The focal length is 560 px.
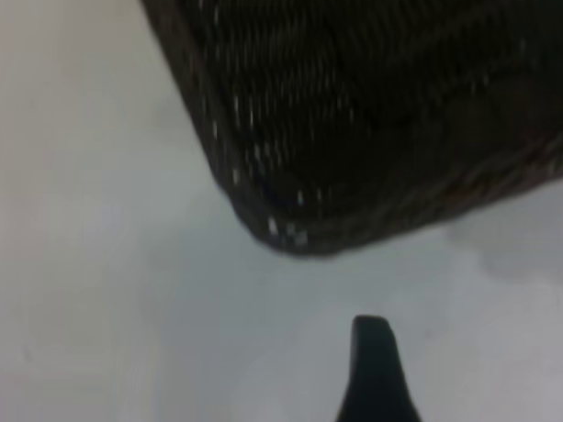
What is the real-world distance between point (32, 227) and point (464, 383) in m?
0.308

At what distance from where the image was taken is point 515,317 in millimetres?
286

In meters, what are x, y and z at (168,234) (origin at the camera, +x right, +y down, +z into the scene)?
(-0.073, 0.015, 0.361)

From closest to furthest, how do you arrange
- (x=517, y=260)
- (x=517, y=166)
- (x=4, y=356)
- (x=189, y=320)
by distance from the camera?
1. (x=517, y=166)
2. (x=517, y=260)
3. (x=189, y=320)
4. (x=4, y=356)

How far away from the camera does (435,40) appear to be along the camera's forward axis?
10.68 inches

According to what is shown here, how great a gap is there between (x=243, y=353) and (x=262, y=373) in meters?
0.017

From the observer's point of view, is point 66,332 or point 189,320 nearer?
point 189,320

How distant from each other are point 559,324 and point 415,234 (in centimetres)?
8.1

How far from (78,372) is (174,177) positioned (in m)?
0.177

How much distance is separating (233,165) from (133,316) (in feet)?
0.685

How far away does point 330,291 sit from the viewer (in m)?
0.324

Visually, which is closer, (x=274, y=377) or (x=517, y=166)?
(x=517, y=166)

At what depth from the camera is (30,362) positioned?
17.07 inches

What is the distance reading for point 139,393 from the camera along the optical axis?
0.396 metres

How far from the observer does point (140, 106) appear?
0.351 m

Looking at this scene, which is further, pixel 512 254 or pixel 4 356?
pixel 4 356

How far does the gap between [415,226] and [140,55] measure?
0.737ft

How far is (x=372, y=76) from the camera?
0.934 ft

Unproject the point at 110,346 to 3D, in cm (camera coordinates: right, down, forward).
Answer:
(-12.2, 9.7, 39.9)

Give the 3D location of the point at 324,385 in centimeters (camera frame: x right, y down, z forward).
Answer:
(2.6, 10.5, 33.6)

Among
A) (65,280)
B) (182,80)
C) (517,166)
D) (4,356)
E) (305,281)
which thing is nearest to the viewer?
(517,166)

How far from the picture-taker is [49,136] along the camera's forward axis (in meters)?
0.384

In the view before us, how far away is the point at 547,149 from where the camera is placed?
171 mm
